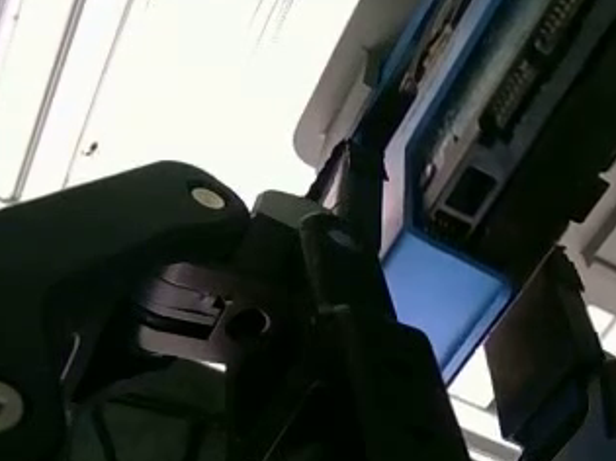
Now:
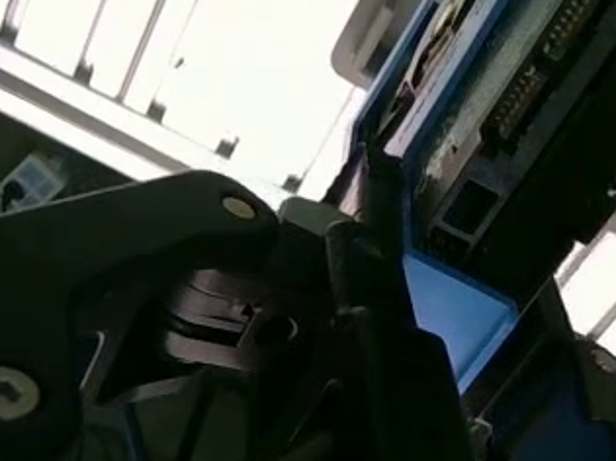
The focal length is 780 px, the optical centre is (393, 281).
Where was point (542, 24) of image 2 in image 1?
moved
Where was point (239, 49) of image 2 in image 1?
[170, 126]
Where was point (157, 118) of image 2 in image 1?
hidden
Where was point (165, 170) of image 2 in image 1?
hidden
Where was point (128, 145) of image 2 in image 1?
hidden
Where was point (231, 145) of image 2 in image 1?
hidden
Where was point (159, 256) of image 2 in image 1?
on the gripper
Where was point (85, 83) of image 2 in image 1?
out of view
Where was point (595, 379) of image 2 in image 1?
on the gripper
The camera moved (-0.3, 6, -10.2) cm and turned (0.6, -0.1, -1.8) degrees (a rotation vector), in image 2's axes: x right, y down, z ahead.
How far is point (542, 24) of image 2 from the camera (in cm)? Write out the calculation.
Same point in image 1: it moved, so can't triangulate
Depth ≈ 11.8 cm
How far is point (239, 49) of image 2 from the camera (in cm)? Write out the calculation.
Same point in image 1: (170, 126)
Lens distortion: small
Corrected for the turn = (170, 126) rotated by (-0.6, 0.1, 1.8) degrees = (177, 128)
Disparity in y = 128 - 49 = 79 px
Pixels from centre = 128 - 281 = -153 px
Depth = (focal length × move down - pixels from centre × move ahead) / disparity = (780 × 6 - (-153) × (-10.2)) / 79 = (4680 - 1560.6) / 79 = 3119.4 / 79 = 39.5 cm
